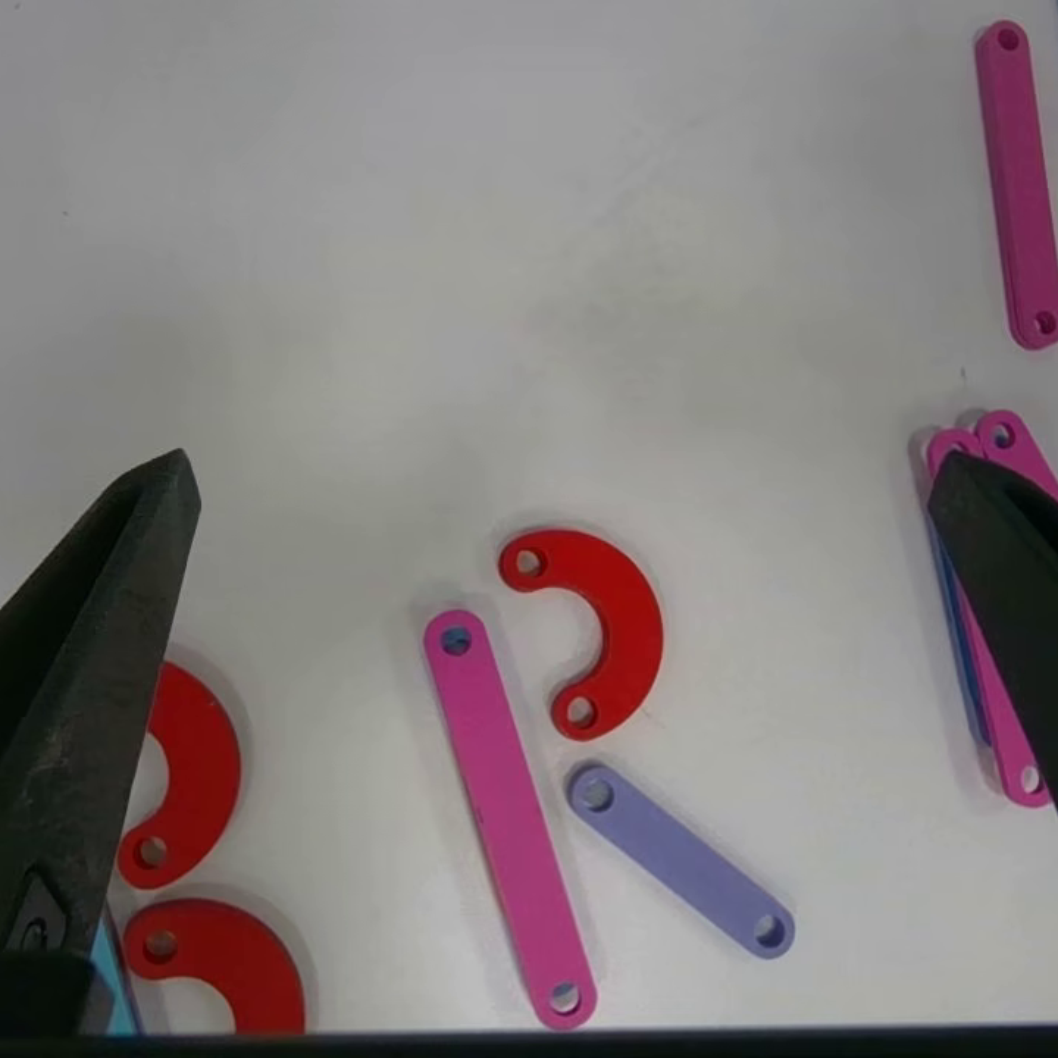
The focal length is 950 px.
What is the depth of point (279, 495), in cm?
30.3
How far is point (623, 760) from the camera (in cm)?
30.7
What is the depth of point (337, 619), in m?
0.300
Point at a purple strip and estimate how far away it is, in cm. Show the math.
Location: (678, 857)
Opposite edges: (572, 773), (790, 947)
Size in pixels = sqrt((790 - 572)^2 + (947 - 773)^2) = 279 px
Real size: about 9.1 cm
Distance from the camera = focal length * real size / size in pixels = 950 * 9.1 / 279 = 31.0 cm
